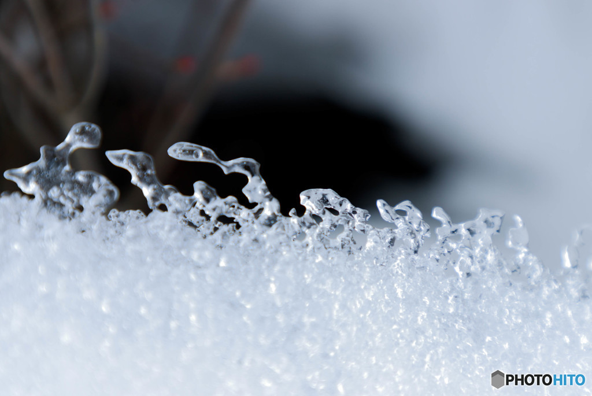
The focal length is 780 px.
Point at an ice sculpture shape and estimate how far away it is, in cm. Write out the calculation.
Pixel: (66, 178)
Endpoints: (4, 172), (117, 188)
Apparent size = √((117 - 4)² + (188 - 172)²) = 114 px
True size ≈ 1.5 cm
Depth = focal length · true size / apparent size = 780 · 1.5 / 114 = 10.3 cm
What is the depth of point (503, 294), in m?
0.10
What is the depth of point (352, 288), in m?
0.10
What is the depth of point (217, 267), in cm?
10.1
